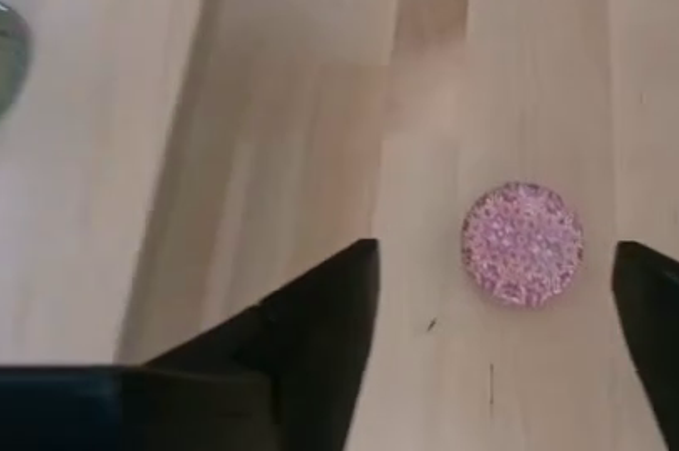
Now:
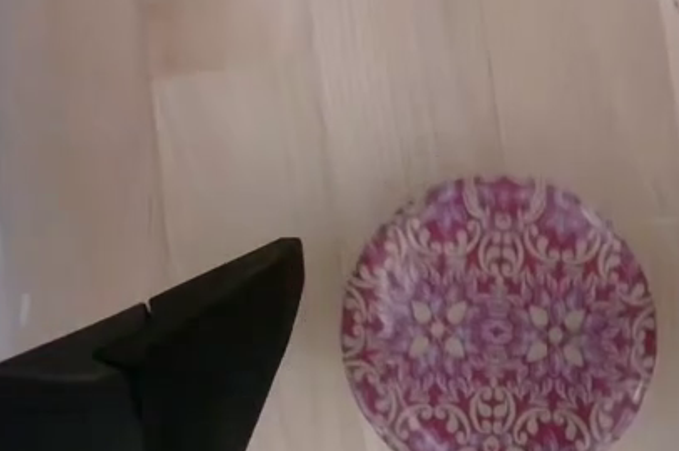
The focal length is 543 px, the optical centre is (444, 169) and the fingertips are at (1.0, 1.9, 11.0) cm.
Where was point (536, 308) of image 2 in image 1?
[538, 234]
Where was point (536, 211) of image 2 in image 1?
[543, 198]
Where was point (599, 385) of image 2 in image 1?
[558, 265]
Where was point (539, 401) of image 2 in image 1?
[534, 268]
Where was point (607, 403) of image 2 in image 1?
[560, 272]
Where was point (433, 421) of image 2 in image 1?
[492, 267]
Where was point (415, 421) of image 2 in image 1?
[485, 265]
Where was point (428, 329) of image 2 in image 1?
[497, 232]
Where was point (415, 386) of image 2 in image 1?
[488, 252]
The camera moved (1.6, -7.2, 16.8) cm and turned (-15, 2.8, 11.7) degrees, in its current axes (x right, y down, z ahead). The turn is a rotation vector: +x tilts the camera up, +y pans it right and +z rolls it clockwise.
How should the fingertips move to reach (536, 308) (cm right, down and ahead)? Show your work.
Match in image 1: (538, 234)
Lens distortion: small
Corrected for the turn = (538, 234) rotated by (15, -2.8, -11.7) degrees = (508, 74)
Shift in y = 74 - 308 = -234 px
Pixels from centre = 74 - 169 = -95 px
Depth = (focal length * move down - pixels from centre * move ahead) / shift = (543 * (-7.2) - (-95) * 16.8) / (-234) = (-3909.6 - (-1596)) / (-234) = -2313.6 / (-234) = 9.9 cm
Right of the camera = (x - centre x) * depth / focal length = (536 - 444) * 9.9 / 543 = 1.7 cm
Down from the camera = (y - centre y) * depth / focal length = (308 - 169) * 9.9 / 543 = 2.5 cm
Offset = (right, down, depth) - fingertips = (1.7, 2.5, 9.9) - (1.0, 1.9, 11.0) = (0.7, 0.6, -1.1) cm
If I closed now, would that point be between the fingertips? yes
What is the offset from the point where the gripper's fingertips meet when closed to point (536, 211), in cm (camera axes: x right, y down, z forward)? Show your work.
Match in image 1: (543, 198)
Lens distortion: small
Corrected for the turn = (543, 198) rotated by (15, -2.8, -11.7) degrees = (507, 37)
Shift in y = 37 - 211 = -174 px
Pixels from centre = 37 - 169 = -132 px
Depth = (focal length * move down - pixels from centre * move ahead) / shift = (543 * (-7.2) - (-132) * 16.8) / (-174) = (-3909.6 - (-2217.6)) / (-174) = -1692 / (-174) = 9.7 cm
Right of the camera = (x - centre x) * depth / focal length = (536 - 444) * 9.7 / 543 = 1.6 cm
Down from the camera = (y - centre y) * depth / focal length = (211 - 169) * 9.7 / 543 = 0.8 cm
Offset = (right, down, depth) - fingertips = (1.6, 0.8, 9.7) - (1.0, 1.9, 11.0) = (0.6, -1.1, -1.3) cm
If I closed now, would that point be between the fingertips? maybe
